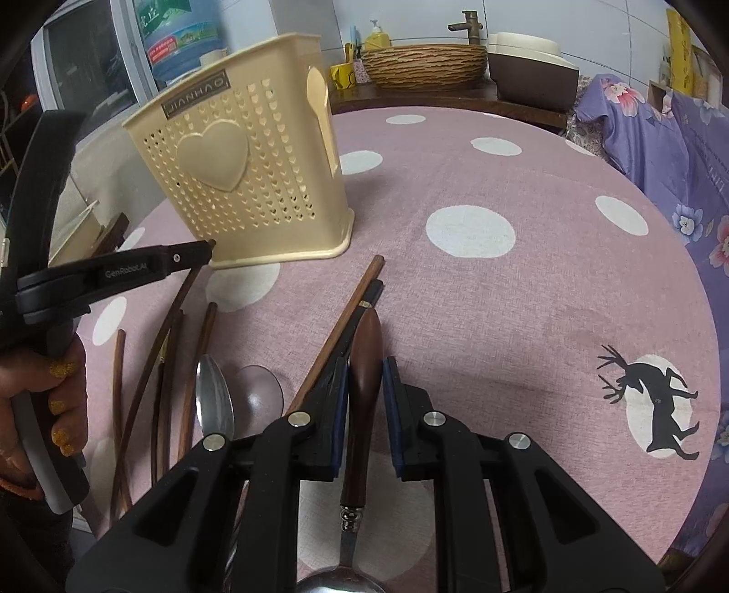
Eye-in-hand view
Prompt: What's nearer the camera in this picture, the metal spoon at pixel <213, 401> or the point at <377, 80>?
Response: metal spoon at pixel <213, 401>

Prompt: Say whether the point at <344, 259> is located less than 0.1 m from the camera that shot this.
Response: no

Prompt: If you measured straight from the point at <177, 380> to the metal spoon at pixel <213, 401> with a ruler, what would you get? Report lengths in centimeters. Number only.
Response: 6.6

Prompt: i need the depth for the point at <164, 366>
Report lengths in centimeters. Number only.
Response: 16.1

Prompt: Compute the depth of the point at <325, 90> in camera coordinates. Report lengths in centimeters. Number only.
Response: 15.1

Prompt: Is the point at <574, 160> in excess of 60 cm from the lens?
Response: no

